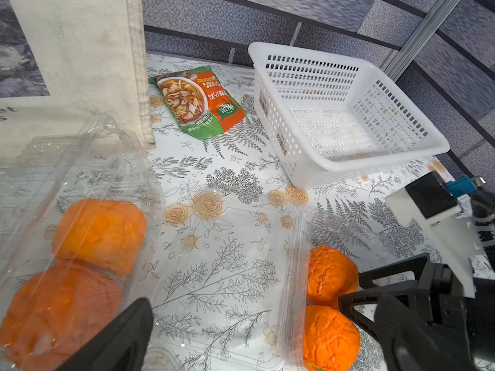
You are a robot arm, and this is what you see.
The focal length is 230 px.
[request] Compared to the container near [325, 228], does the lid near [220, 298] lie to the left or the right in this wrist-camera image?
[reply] Left
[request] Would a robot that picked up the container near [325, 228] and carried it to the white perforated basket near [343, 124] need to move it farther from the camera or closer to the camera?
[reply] Farther
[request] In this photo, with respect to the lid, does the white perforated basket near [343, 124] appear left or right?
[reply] Right
